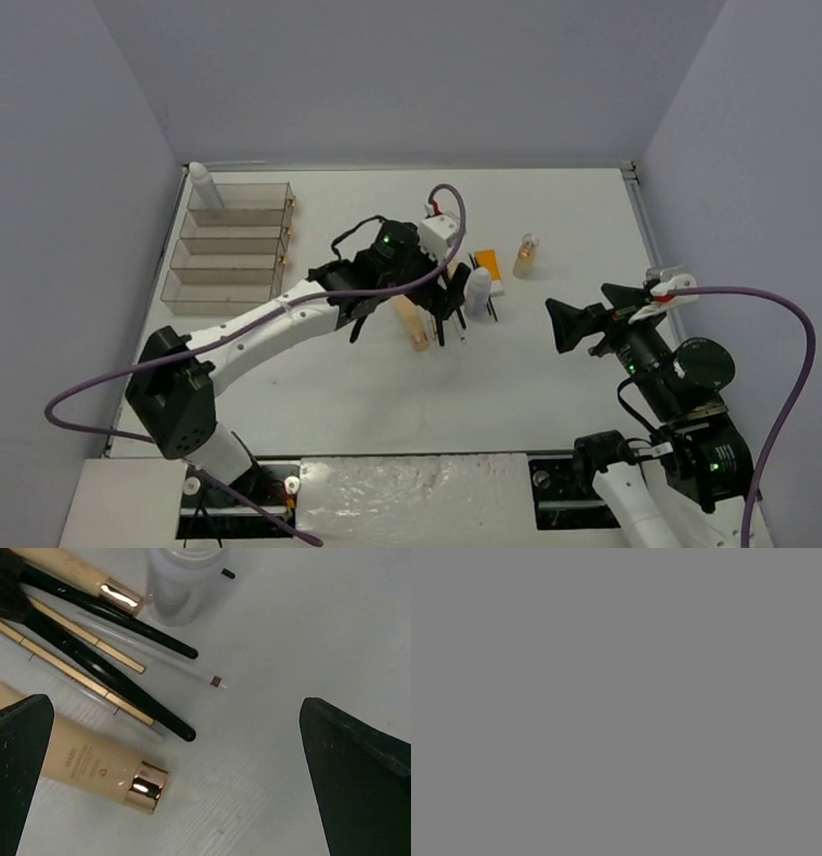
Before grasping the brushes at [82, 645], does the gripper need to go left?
yes
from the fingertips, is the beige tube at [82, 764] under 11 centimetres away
no
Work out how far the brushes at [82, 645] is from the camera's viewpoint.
about 30.6 centimetres
